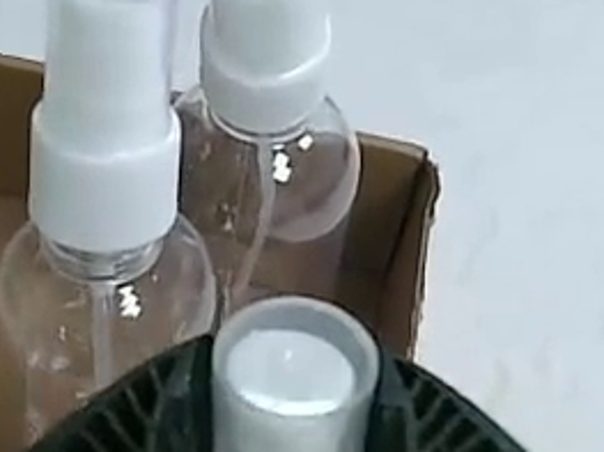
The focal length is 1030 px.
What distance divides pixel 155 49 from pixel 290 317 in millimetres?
49

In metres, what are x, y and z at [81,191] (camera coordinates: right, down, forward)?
(-0.035, -0.006, 0.166)

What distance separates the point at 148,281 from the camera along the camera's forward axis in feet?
0.608

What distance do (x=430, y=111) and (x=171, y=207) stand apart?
20.2 cm

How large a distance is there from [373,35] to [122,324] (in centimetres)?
22.3

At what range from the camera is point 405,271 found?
26.7cm

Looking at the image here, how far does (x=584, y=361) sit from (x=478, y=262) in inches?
1.76

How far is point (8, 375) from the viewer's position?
276mm

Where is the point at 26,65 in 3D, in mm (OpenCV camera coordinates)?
(-73, -43, 278)

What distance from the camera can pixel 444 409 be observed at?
12.2 cm

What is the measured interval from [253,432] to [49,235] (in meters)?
0.065

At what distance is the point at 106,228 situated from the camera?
16.9 cm

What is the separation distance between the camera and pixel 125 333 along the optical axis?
0.627ft

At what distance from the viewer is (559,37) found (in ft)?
1.297

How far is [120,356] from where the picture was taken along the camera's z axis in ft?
0.639

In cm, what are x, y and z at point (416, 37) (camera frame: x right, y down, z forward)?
(4.3, -7.0, 38.7)

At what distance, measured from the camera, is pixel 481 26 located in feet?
1.293
